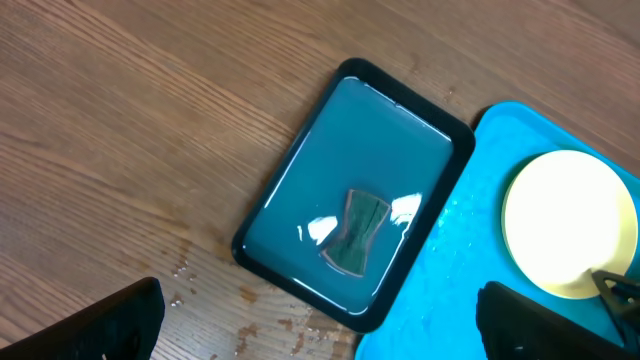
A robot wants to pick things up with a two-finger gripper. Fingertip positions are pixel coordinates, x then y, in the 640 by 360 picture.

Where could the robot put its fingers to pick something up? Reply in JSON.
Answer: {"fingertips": [[292, 118], [321, 136]]}

